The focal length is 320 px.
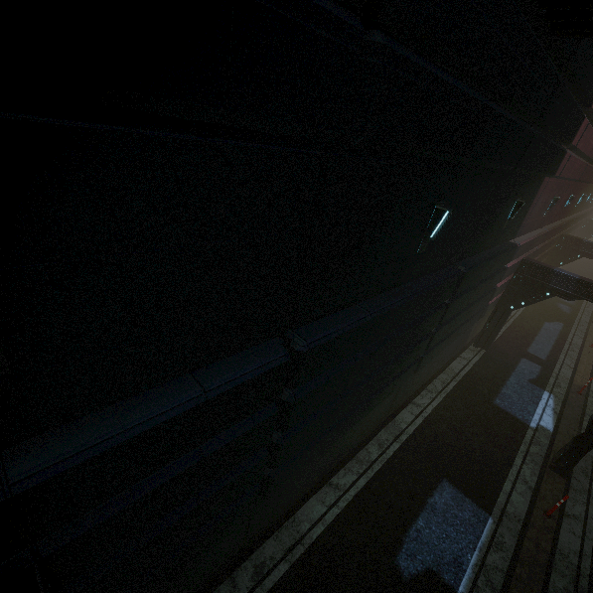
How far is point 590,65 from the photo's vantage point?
7.15 meters

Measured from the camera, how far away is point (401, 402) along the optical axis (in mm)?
11638

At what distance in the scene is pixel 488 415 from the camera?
12203 millimetres

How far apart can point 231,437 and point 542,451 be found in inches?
494

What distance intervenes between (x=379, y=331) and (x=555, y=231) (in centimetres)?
1949

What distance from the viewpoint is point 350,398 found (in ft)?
20.9

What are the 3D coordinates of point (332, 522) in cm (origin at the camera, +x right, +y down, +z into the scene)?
(90, 565, 779)

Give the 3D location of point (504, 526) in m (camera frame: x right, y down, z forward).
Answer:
(5.64, 6.26, 8.52)

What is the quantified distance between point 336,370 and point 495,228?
6956 mm

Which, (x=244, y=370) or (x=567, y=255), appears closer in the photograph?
(x=244, y=370)

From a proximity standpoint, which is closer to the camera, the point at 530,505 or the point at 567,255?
the point at 530,505

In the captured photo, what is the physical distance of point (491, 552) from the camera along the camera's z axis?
7881 millimetres

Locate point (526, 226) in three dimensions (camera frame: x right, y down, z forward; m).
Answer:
(8.98, -2.68, 12.50)

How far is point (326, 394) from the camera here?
535cm

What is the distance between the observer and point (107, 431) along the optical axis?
2.56 m

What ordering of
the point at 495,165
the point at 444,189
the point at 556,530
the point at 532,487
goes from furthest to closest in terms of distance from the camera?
the point at 532,487, the point at 556,530, the point at 495,165, the point at 444,189

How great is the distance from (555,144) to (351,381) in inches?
332

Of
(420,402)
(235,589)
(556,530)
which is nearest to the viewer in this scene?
(235,589)

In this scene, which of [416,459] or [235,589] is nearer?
[235,589]

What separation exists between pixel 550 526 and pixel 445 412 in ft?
13.2

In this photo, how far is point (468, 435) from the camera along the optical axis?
11131 millimetres

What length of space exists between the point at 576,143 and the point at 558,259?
52.5ft

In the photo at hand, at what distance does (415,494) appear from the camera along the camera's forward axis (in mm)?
8863
